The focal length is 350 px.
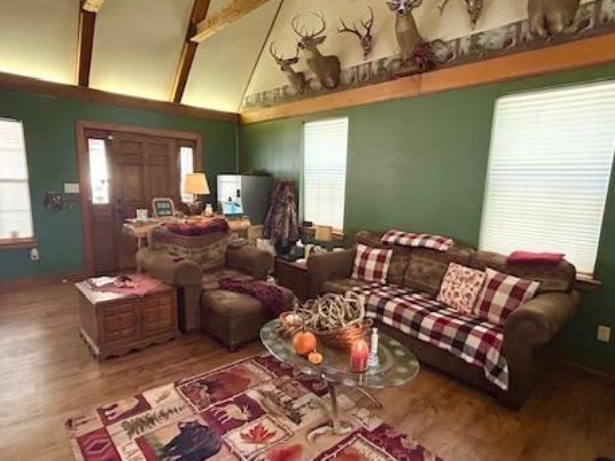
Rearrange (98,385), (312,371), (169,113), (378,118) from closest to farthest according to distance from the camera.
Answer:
(312,371)
(98,385)
(378,118)
(169,113)

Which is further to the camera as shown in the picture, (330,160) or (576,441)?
(330,160)

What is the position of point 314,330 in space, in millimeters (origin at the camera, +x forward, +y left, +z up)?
(2041, -42, -595)

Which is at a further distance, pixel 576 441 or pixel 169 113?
pixel 169 113

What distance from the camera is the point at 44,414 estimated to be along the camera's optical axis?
83.0 inches

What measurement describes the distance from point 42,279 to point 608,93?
633 centimetres

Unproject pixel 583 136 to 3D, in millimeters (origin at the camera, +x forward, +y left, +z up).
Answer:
(2656, -2125, 720)

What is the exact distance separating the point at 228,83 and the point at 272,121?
0.98 metres

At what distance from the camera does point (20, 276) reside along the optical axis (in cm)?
456

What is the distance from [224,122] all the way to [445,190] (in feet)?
13.7

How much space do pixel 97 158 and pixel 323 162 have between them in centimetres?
323

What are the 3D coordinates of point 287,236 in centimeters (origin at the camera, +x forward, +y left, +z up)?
(502, 28, -10)

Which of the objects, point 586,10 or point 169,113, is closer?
point 586,10

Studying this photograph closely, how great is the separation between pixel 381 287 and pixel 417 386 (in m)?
1.04

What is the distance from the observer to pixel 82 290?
9.49 feet

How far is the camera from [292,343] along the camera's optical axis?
6.65 feet

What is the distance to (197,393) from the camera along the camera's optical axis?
2325 millimetres

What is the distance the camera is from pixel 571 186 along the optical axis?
8.94 feet

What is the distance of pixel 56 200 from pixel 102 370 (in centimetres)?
315

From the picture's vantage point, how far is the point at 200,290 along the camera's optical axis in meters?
3.24

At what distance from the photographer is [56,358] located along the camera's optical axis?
2769 millimetres

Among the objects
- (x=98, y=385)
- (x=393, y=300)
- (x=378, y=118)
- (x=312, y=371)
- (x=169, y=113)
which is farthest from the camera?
(x=169, y=113)

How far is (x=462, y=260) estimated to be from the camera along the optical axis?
309cm
